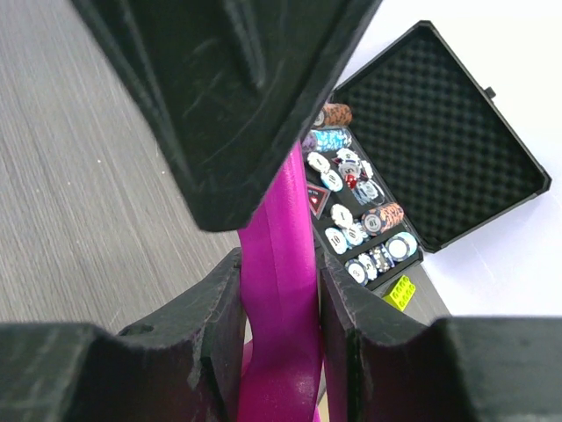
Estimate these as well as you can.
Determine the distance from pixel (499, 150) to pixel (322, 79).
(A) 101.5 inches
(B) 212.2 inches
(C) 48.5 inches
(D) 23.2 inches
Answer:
(D)
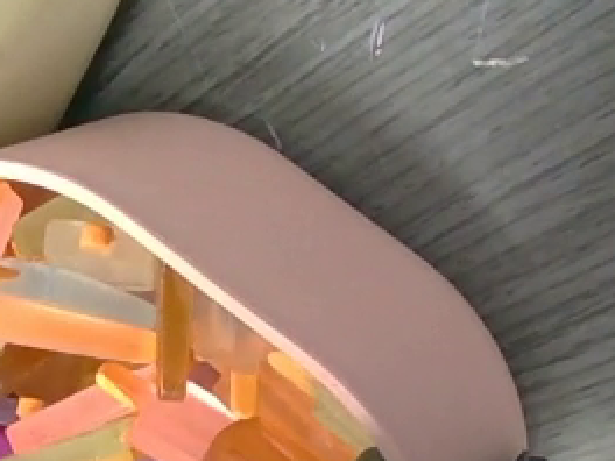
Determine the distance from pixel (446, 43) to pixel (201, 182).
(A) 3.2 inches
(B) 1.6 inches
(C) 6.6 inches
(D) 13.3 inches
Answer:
(B)
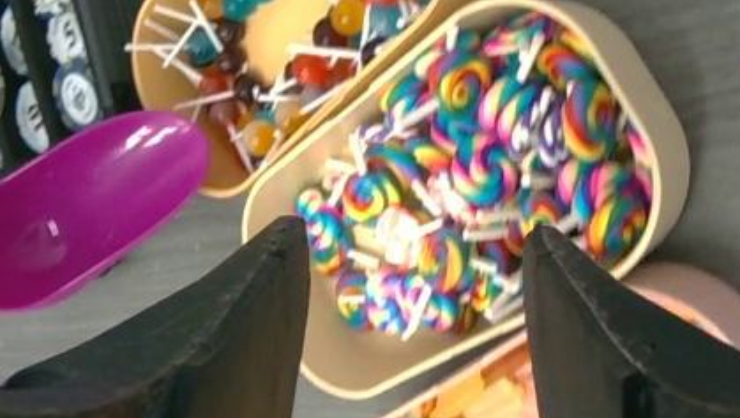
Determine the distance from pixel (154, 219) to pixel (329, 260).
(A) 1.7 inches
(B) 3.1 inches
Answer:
(B)
